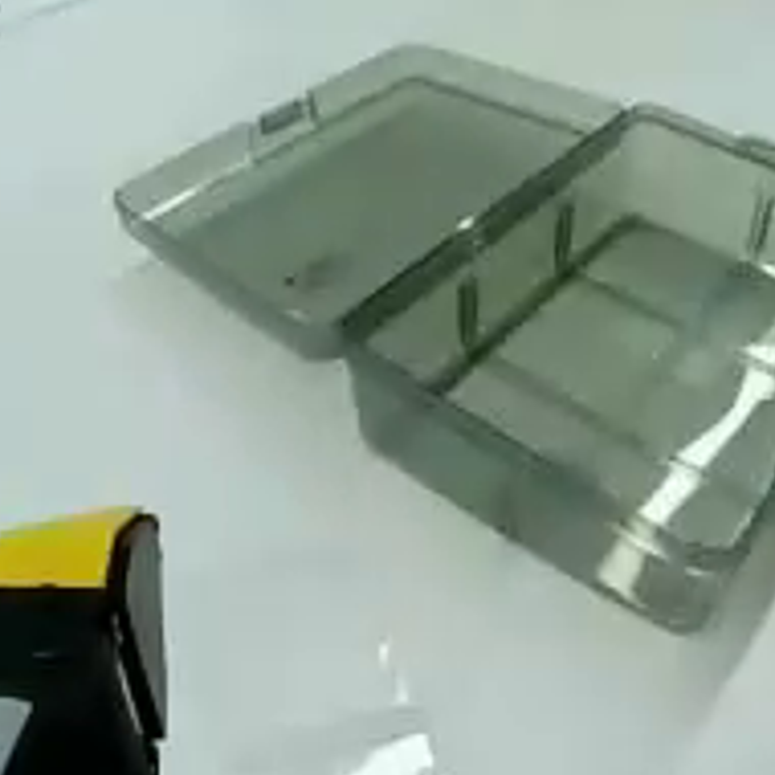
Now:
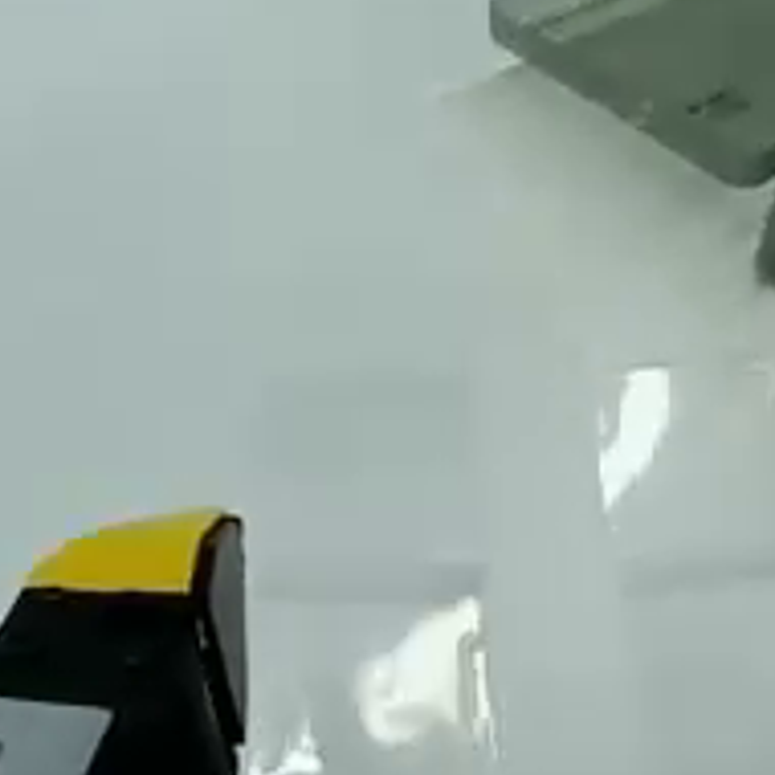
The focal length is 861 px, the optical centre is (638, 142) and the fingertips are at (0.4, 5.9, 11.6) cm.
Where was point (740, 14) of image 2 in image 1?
[383, 163]
